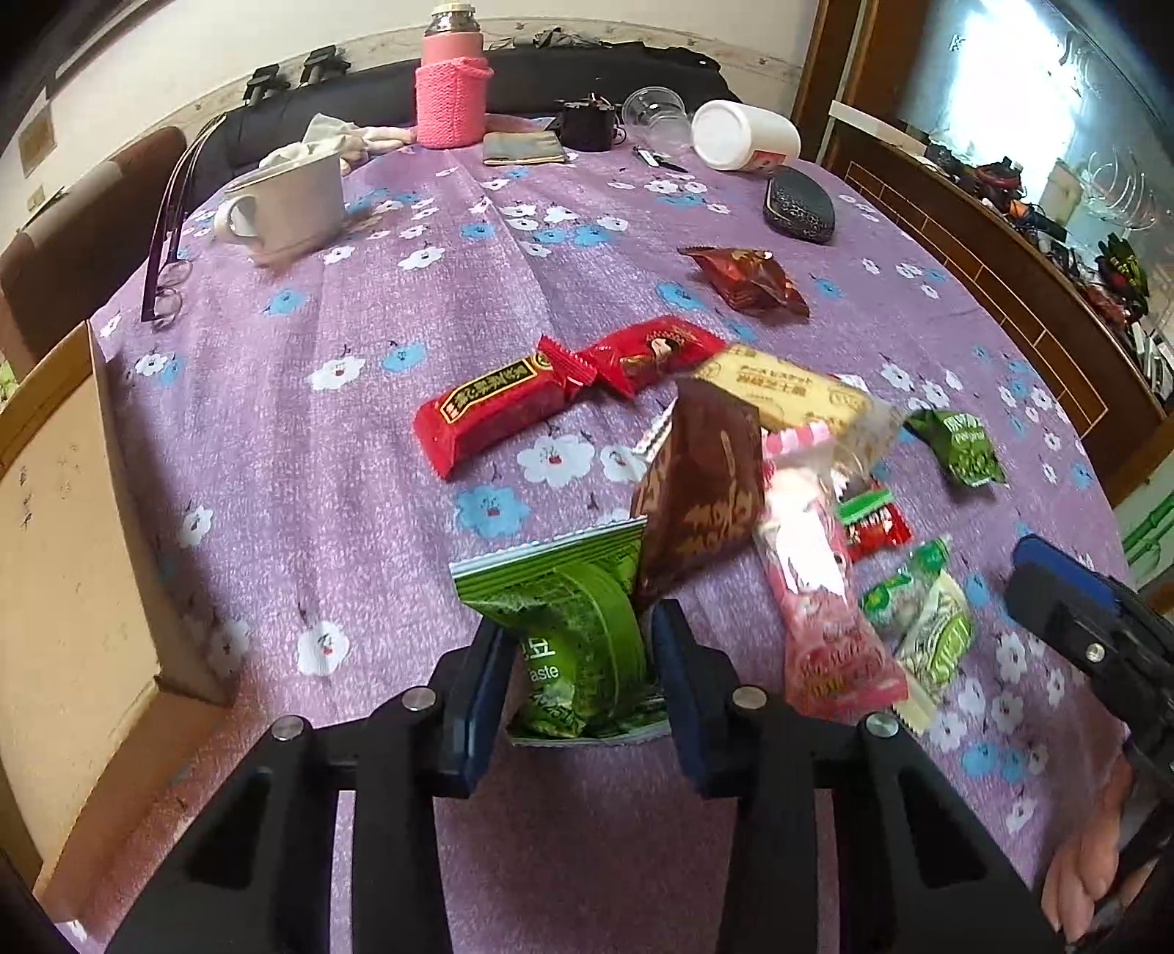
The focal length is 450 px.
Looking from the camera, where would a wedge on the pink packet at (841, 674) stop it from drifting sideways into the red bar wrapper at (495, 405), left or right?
Left
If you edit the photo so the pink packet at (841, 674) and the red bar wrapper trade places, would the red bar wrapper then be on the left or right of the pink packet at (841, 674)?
Right
